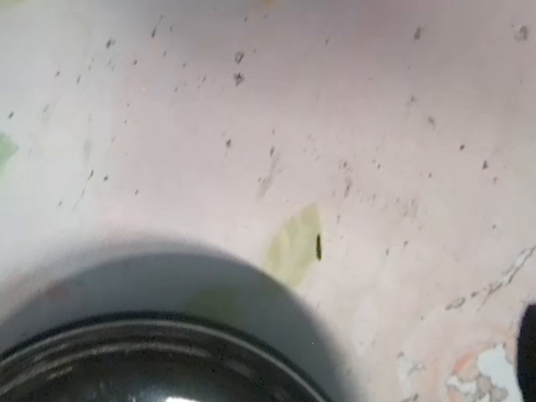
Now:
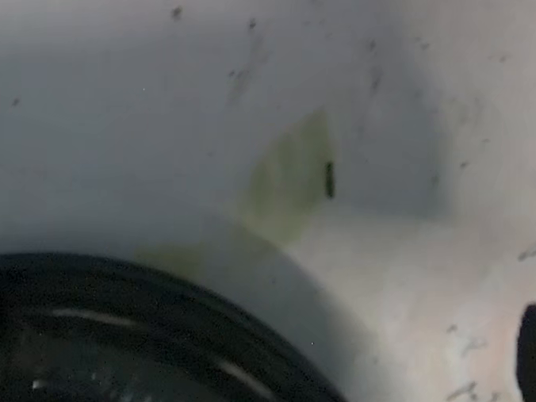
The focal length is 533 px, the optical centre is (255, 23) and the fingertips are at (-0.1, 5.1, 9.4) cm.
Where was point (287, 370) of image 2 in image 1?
[291, 371]
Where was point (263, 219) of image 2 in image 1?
[277, 270]
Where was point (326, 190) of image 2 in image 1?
[317, 254]
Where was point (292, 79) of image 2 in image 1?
[296, 184]
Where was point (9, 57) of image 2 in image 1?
[134, 166]
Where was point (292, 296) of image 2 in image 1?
[294, 323]
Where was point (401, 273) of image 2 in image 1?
[366, 313]
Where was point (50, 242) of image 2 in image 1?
[151, 279]
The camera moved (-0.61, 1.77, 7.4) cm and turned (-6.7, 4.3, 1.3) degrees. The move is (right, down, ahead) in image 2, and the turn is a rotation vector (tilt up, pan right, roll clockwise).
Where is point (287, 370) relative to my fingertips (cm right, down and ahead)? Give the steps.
In image 1: (291, 371)
Lens distortion: small, but non-square pixels can throw off triangulation
Depth ~ 10.5 cm
Right of the camera ~ 0.7 cm
Down from the camera ~ 6.4 cm
From the fingertips = (right, down, depth) - fingertips = (0.7, 6.4, 10.5) - (-0.1, 5.1, 9.4) = (0.8, 1.3, 1.1) cm
Between the fingers? maybe
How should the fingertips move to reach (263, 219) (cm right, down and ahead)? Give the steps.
In image 1: (277, 270)
Lens distortion: small
Corrected for the turn = (277, 270) rotated by (6.7, -4.3, -1.3) degrees = (242, 198)
Disparity in x = 242 - 263 = -21 px
Pixels from centre = 242 - 255 = -13 px
Depth = (focal length * move right - pixels from centre * move ahead) / disparity = (533 * (-0.61) - (-13) * 7.4) / (-21) = (-325.13 - (-96.2)) / (-21) = -228.93 / (-21) = 10.9 cm
Right of the camera ~ 0.2 cm
Down from the camera ~ 3.7 cm
From the fingertips = (right, down, depth) - fingertips = (0.2, 3.7, 10.9) - (-0.1, 5.1, 9.4) = (0.3, -1.4, 1.5) cm
Between the fingers? no
